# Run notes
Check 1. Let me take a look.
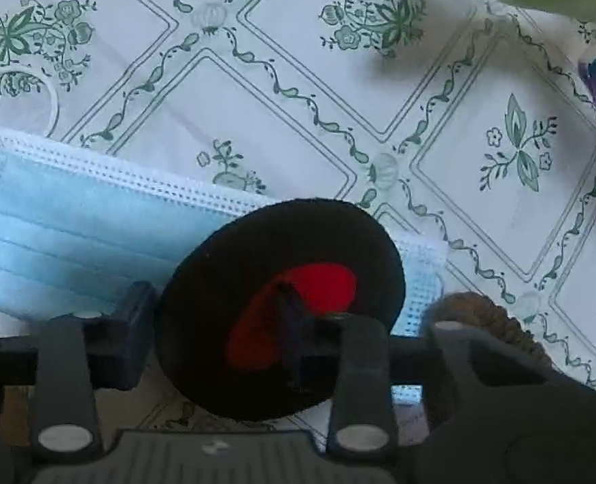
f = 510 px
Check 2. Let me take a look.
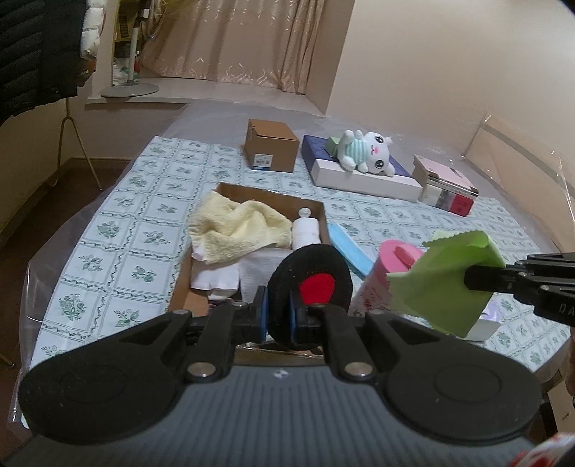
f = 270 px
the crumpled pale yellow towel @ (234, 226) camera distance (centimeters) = 40.7
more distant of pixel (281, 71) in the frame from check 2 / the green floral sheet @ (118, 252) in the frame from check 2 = pixel (281, 71) in the frame from check 2
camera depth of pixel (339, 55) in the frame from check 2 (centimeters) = 127.7
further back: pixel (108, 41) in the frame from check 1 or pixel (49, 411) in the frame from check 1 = pixel (108, 41) in the frame from check 1
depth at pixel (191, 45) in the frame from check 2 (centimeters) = 170.1
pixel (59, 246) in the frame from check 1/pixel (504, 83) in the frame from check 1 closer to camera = pixel (59, 246) in the frame from check 1
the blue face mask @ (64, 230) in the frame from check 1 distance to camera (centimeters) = 15.0
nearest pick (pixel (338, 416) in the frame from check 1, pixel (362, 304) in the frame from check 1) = pixel (338, 416) in the frame from check 1
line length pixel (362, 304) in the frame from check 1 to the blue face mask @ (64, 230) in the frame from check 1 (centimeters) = 9.8
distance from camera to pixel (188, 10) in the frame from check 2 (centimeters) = 150.9
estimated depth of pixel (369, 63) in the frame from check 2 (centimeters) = 129.5
